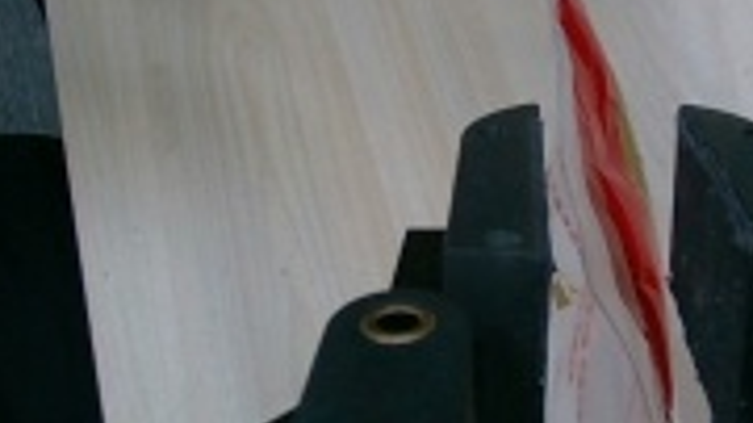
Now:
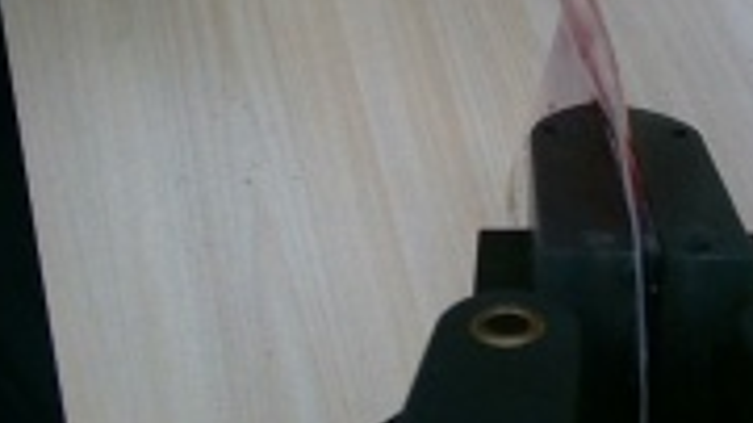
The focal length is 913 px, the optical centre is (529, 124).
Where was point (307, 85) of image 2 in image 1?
[336, 187]
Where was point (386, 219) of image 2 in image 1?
hidden
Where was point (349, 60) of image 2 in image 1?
[373, 164]
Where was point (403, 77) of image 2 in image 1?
[422, 178]
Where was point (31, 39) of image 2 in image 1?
[88, 151]
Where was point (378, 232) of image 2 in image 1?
hidden
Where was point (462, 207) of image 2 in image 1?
hidden
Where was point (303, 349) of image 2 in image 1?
hidden
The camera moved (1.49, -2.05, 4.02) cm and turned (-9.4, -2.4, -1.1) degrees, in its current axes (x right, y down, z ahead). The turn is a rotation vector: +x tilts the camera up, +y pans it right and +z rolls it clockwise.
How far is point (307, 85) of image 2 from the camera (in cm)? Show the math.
In image 1: (336, 187)
Lens distortion: small
Without the rotation = (336, 187) rotated by (9.4, 2.4, 1.1) degrees = (376, 34)
Parallax in x = 376 - 307 = 69 px
Pixels from centre = 376 - 529 = -153 px
Depth = (focal length × move right - pixels from centre × move ahead) / parallax = (913 × 1.49 - (-153) × 4.02) / 69 = (1360.37 - (-615.06)) / 69 = 1975.43 / 69 = 28.6 cm
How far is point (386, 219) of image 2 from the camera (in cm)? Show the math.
In image 1: hidden, so can't triangulate
Depth by eye ≈ 27.4 cm
